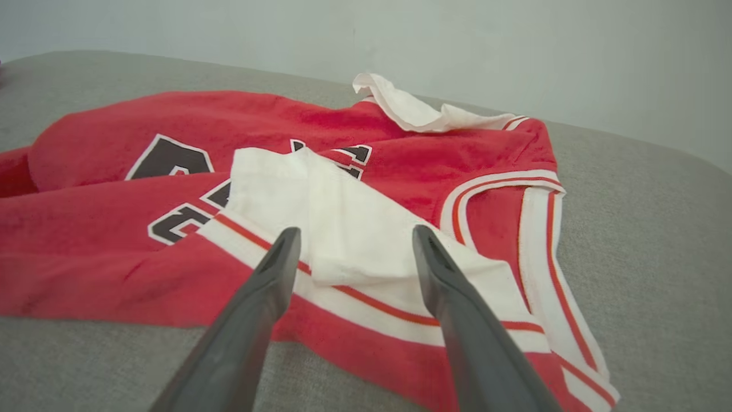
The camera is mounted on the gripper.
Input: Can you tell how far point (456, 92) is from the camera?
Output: 48.3 cm.
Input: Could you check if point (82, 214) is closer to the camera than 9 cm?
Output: No.
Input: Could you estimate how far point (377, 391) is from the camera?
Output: 11.4 cm.
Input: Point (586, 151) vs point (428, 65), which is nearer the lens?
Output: Point (586, 151).
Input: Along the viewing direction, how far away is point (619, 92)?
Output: 41.6 cm.
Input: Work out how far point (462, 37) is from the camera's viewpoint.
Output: 42.9 cm.
